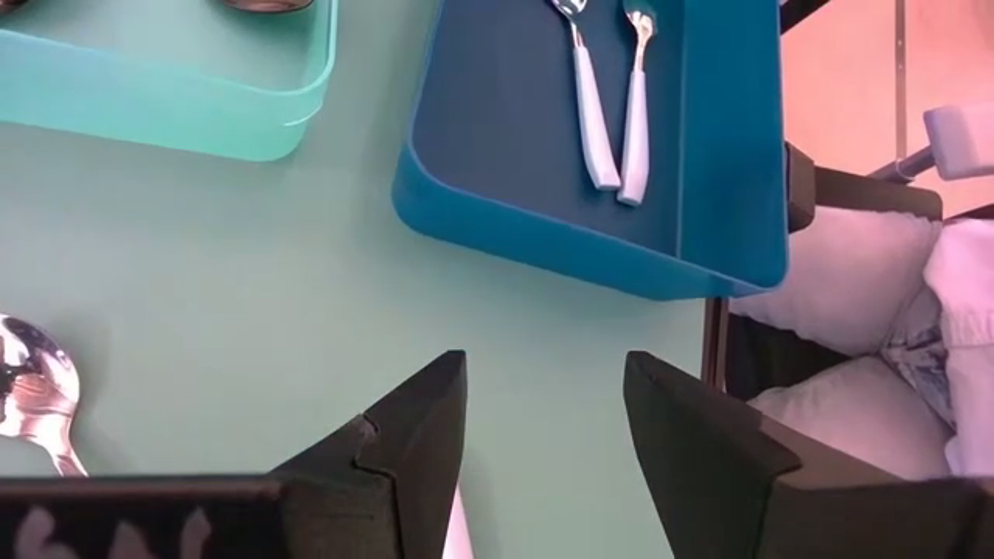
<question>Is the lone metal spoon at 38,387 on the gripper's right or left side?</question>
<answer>left</answer>
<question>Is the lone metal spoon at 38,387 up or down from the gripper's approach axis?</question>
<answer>down</answer>
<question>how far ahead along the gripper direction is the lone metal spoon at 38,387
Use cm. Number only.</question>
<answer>4.5</answer>
